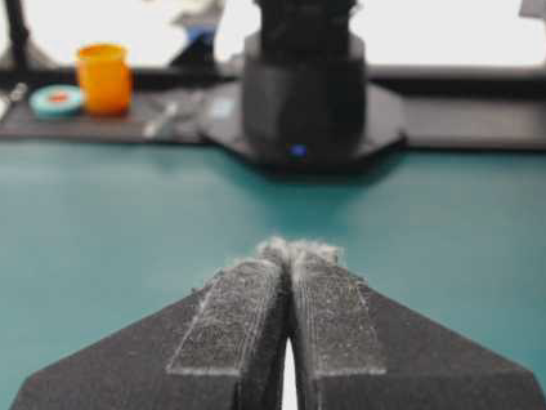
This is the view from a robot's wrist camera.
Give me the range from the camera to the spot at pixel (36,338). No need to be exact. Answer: 59 cm.
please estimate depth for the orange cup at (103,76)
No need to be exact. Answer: 93 cm.
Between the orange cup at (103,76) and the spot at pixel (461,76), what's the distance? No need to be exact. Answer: 43 cm.
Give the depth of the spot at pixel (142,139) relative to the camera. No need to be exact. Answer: 88 cm.
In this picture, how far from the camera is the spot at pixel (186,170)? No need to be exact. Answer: 83 cm.
